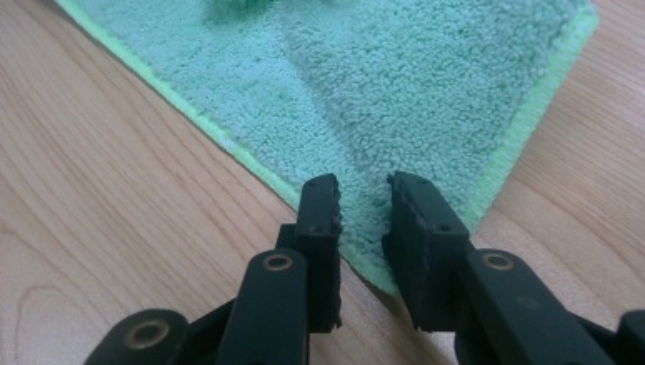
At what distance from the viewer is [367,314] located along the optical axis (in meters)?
0.103

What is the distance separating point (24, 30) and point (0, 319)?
144 mm

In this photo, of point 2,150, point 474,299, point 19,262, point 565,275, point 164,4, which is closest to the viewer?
point 474,299

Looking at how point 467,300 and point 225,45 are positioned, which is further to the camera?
point 225,45

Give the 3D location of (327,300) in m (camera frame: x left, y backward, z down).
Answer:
(-0.001, -0.073, 0.024)

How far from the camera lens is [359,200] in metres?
0.100

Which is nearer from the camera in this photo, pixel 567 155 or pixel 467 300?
pixel 467 300

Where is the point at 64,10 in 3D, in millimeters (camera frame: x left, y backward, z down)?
(131, -187, -87)

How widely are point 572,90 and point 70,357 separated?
0.611 feet

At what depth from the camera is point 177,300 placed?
111 millimetres

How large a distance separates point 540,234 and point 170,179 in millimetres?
124

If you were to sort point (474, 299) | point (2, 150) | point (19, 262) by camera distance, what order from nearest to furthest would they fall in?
point (474, 299) < point (19, 262) < point (2, 150)

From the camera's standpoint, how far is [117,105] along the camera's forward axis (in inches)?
5.96

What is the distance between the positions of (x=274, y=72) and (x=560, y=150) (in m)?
0.106

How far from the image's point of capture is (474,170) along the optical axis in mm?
99

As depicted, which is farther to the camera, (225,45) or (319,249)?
(225,45)

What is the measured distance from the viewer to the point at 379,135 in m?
0.110

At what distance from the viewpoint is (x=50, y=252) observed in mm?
123

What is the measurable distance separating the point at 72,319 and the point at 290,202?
75mm

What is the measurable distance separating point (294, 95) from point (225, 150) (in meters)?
0.031

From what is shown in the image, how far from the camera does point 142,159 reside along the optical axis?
0.449ft

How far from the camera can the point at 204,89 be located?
14.2cm

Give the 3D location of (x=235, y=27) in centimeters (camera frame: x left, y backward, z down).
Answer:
(3.8, -16.1, -6.9)
